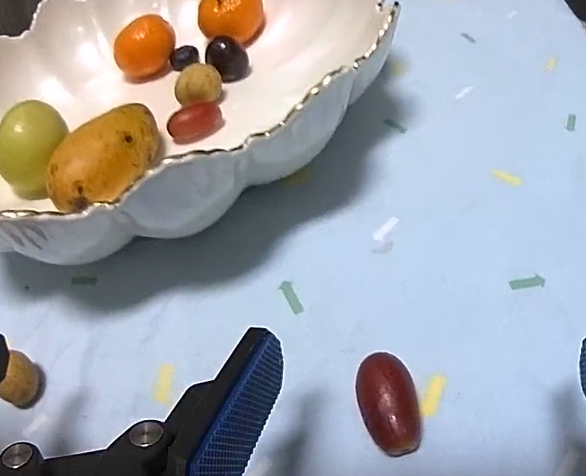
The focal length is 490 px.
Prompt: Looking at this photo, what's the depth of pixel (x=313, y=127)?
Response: 17.7cm

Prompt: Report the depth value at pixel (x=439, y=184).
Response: 21.5cm

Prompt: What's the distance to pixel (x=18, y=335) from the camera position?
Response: 20.4cm

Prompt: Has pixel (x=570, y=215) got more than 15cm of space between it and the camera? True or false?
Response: true

